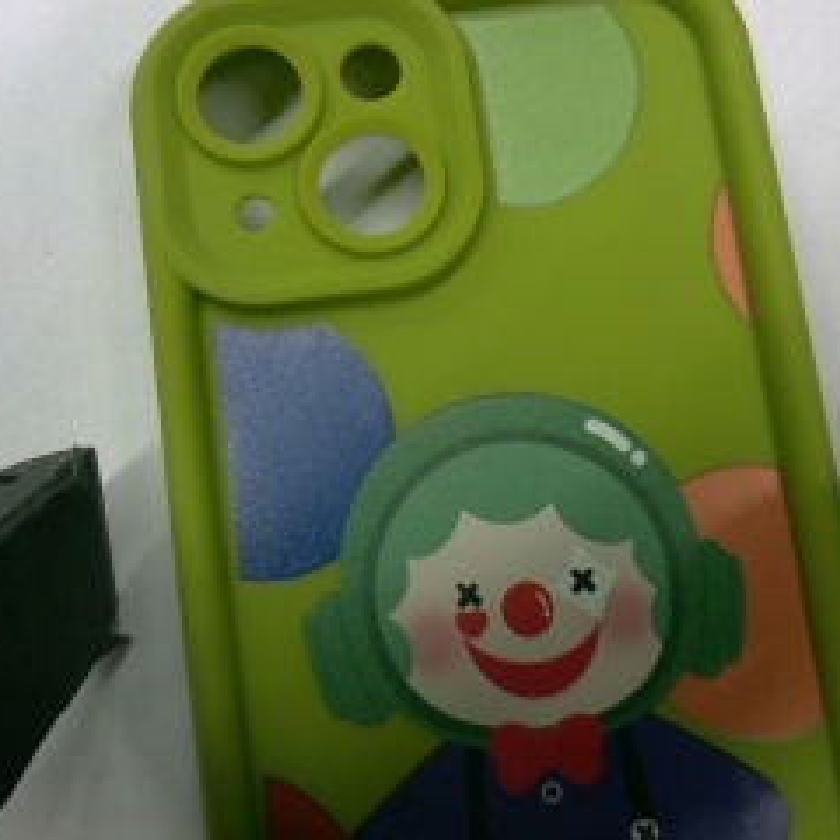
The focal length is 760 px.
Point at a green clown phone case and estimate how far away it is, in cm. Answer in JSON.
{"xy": [526, 621], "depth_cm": 8.7}
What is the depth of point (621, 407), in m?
0.091
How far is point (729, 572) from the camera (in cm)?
8.8
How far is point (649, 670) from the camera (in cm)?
8.7
